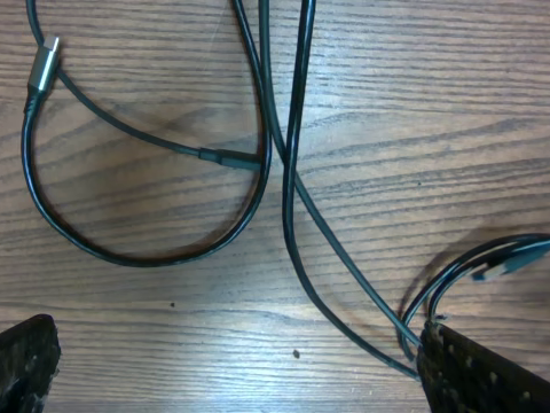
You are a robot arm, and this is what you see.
Query: How far away from the viewer does the silver-tipped plug sit?
A) 15.3 inches B) 3.6 inches C) 7.5 inches D) 31.4 inches
Result: C
Query: Work out how far left or right the silver-tipped plug is from the claw.
A) 3.9 inches left B) 3.9 inches right
Result: A
Query: On the wrist camera, does the arm need to shift up or down to be pointed dead at the silver-tipped plug?
A) down B) up
Result: B
